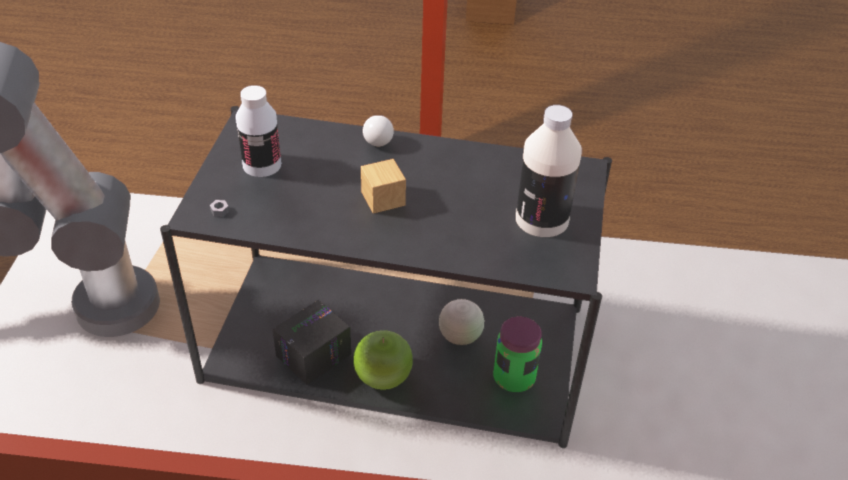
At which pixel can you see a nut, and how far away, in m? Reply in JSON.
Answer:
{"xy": [219, 205], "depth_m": 1.140}

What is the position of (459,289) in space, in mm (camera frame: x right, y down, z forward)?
(56, 78, 1448)

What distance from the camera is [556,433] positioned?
4.130ft

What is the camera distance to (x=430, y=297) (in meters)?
1.434

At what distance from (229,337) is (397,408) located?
280 mm

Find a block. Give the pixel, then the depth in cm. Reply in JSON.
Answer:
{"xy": [383, 186], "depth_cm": 111.9}

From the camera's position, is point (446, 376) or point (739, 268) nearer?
point (446, 376)

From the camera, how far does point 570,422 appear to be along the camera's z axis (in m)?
1.214

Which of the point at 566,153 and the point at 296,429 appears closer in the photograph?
the point at 566,153

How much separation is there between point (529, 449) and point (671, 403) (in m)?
0.224

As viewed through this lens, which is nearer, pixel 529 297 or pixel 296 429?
pixel 296 429

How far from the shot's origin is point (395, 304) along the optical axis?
4.665 feet

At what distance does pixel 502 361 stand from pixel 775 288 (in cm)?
51.2

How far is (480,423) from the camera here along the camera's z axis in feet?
4.159

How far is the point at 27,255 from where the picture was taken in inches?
58.85

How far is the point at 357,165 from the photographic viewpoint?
1210 mm

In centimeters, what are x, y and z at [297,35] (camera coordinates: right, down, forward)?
(-50.6, -81.7, 369.0)

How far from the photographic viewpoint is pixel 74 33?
3.660 m

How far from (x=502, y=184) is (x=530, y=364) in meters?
0.257
